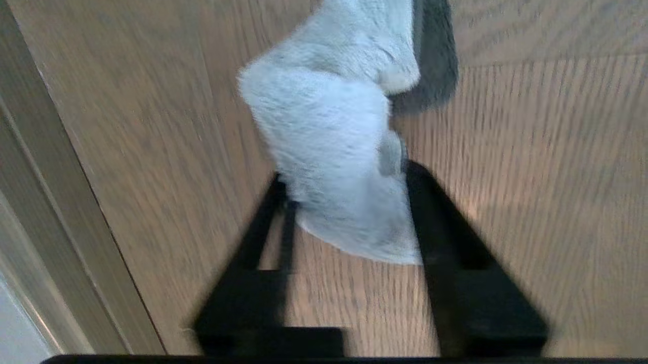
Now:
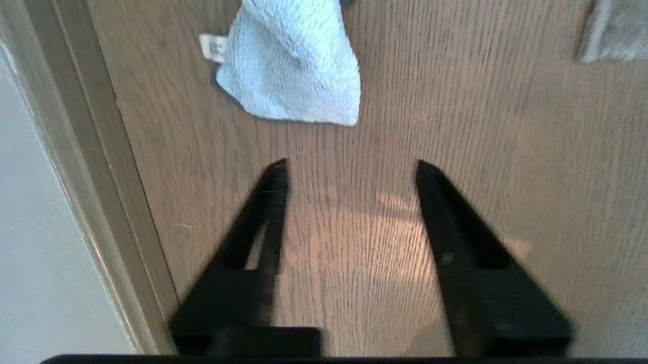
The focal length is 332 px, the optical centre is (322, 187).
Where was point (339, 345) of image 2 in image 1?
out of view
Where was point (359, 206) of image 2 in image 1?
[393, 308]
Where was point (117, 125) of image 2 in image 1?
[102, 232]
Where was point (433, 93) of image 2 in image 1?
[483, 182]
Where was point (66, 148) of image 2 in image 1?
[33, 283]
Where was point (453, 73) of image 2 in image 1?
[509, 159]
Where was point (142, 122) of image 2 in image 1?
[131, 226]
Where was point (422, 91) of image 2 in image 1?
[469, 181]
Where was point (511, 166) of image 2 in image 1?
[587, 261]
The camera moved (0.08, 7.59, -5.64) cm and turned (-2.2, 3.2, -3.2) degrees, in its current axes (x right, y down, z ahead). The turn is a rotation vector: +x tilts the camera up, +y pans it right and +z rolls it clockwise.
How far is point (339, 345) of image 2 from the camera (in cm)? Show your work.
Same point in image 1: out of view, so can't triangulate
Depth ≈ 45.6 cm
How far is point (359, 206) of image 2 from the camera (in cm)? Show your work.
Same point in image 1: (393, 308)
Lens distortion: small
With the camera's turn undone = (393, 308) rotated by (2.2, -3.2, 3.2) degrees = (367, 296)
Disparity in y = 296 - 206 = 90 px
Pixels from centre = 296 - 187 = 109 px
Depth = (focal length · move down - pixels from centre · move ahead) / disparity = (332 · 7.59 - 109 · (-5.64)) / 90 = (2519.88 - (-614.76)) / 90 = 3134.64 / 90 = 34.8 cm
